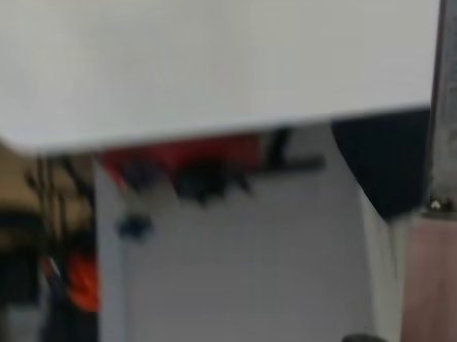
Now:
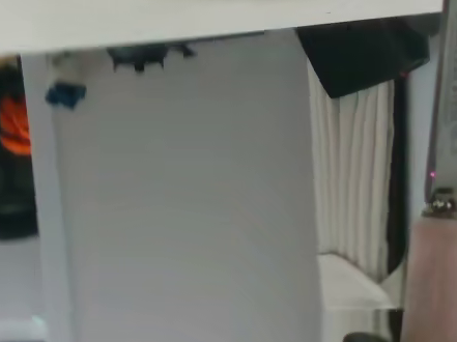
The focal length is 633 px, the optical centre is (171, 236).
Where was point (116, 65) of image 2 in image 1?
[181, 200]
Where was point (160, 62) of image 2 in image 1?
[220, 196]
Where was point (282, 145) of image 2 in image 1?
[340, 274]
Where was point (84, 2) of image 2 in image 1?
[161, 72]
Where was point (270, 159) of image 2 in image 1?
[329, 287]
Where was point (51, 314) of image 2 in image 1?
out of view
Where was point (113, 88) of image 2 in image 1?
[177, 221]
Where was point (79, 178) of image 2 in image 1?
[142, 304]
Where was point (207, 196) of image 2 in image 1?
[267, 323]
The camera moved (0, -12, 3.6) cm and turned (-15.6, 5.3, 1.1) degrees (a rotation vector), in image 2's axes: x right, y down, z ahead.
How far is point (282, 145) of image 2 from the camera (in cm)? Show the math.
Same point in image 1: (340, 274)
Lens distortion: small
Without the rotation = (340, 274) rotated by (15.6, -5.3, -1.1) degrees = (280, 98)
Shift in y = 98 − 145 = -47 px
Pixels from centre = 98 − 236 = -138 px
Depth = (focal length × move down − pixels from centre × move ahead) ÷ shift = (633 × (-12) − (-138) × 3.6) ÷ (-47) = (-7596 − (-496.8)) ÷ (-47) = -7099.2 ÷ (-47) = 151.0 cm
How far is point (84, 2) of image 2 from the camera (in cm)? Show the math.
Same point in image 1: (161, 72)
Lens distortion: small
Without the rotation = (161, 72) rotated by (15.6, -5.3, -1.1) degrees = (92, -132)
Shift in y = -132 − 2 = -134 px
Pixels from centre = -132 − 236 = -368 px
Depth = (focal length × move down − pixels from centre × move ahead) ÷ shift = (633 × (-12) − (-368) × 3.6) ÷ (-134) = (-7596 − (-1324.8)) ÷ (-134) = -6271.2 ÷ (-134) = 46.8 cm
